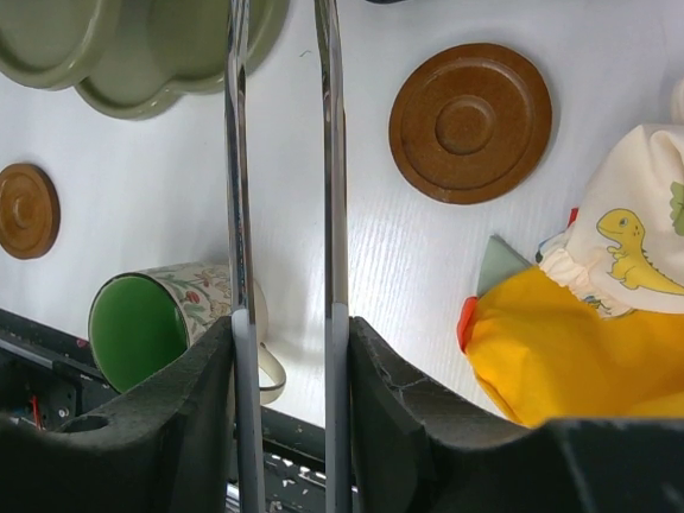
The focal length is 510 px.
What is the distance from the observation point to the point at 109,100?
18.81 inches

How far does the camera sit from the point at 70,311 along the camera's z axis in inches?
21.58

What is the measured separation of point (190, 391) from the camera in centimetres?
8.7

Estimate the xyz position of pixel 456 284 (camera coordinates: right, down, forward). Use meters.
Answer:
(0.083, 0.021, 0.385)

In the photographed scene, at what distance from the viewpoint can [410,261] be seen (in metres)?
0.397

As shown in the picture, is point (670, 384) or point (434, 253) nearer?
point (670, 384)

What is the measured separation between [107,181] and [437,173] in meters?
0.338

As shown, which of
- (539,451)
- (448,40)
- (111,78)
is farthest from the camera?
(111,78)

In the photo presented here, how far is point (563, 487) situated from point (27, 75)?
41.2cm

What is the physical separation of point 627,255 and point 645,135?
6.2 cm

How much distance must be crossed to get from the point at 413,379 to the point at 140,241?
45.9 cm

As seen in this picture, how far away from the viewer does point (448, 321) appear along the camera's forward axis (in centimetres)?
38.9

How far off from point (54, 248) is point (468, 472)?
1.983 ft

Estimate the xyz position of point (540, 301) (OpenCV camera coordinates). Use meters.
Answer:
(0.131, 0.030, 0.351)

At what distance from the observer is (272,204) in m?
0.440

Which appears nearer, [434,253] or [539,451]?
[539,451]

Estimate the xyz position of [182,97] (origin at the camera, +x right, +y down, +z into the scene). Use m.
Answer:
(-0.148, -0.146, 0.465)

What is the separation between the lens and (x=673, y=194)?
0.922ft

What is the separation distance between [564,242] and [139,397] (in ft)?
0.919

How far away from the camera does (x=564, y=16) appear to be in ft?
1.137

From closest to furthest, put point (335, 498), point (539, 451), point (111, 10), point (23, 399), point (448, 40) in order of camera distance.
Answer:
1. point (539, 451)
2. point (335, 498)
3. point (111, 10)
4. point (448, 40)
5. point (23, 399)

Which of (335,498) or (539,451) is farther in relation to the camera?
(335,498)

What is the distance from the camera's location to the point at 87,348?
546 millimetres
